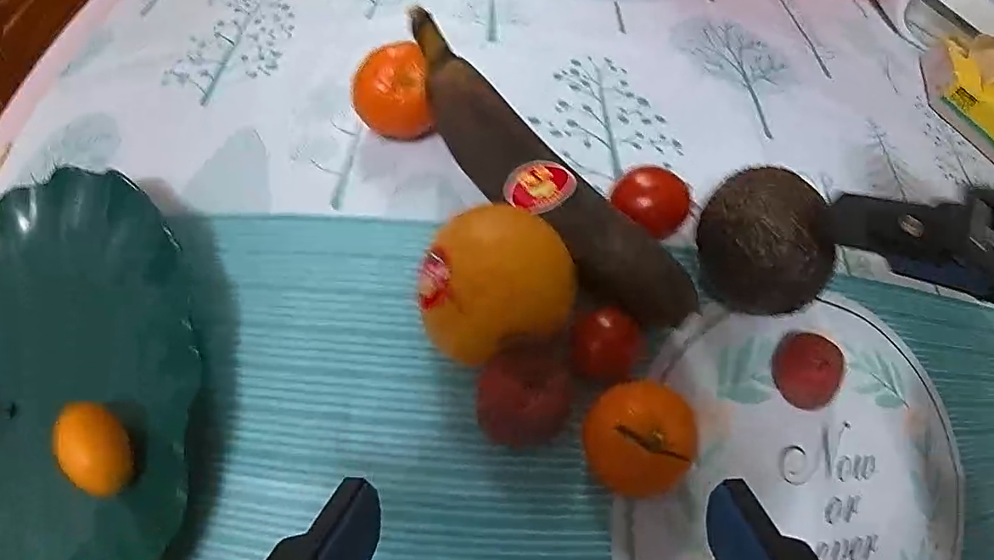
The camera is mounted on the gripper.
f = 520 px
Q: distance between the orange at x=499, y=275 and the tomato at x=650, y=195? Tell me briefly. About 9 cm.
With the gripper opened to 8 cm, will the orange at x=499, y=275 fit between the fingers? Yes
Next: the orange at x=499, y=275 or the tomato at x=650, y=195, which is closer to the camera? Tell me briefly. The orange, it seems.
